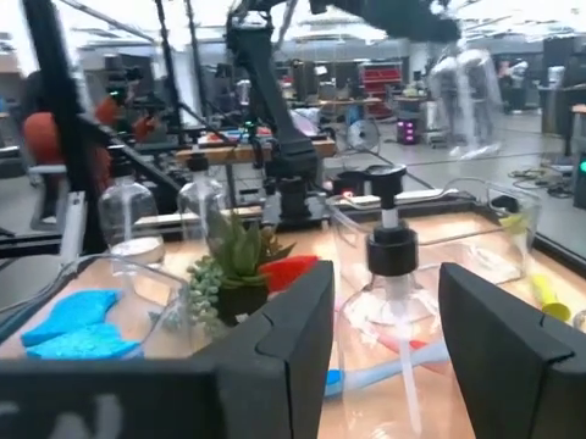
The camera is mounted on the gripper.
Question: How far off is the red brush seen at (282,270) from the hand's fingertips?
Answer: 31.0 cm.

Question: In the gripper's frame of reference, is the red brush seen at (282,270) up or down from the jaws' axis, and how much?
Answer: 13.7 cm down.

